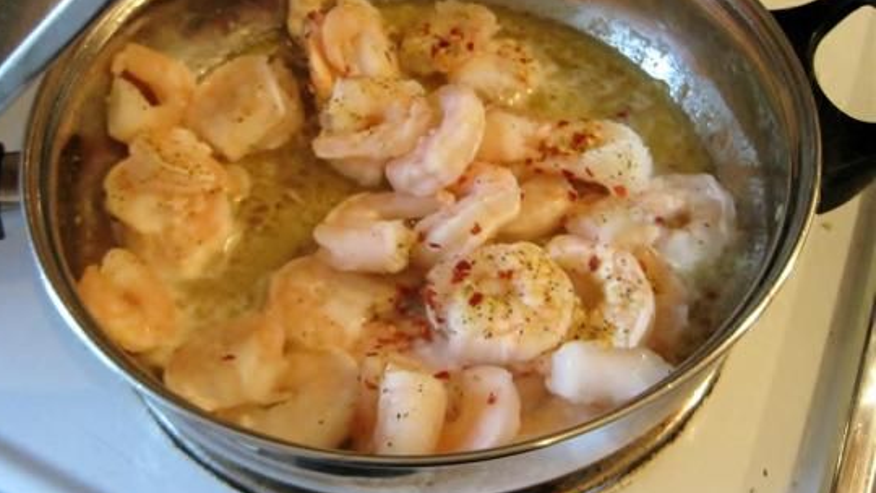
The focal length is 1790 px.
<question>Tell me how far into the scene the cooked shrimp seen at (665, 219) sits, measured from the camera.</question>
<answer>About 68.6 cm.</answer>
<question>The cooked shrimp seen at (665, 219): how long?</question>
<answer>About 6.5 cm.</answer>
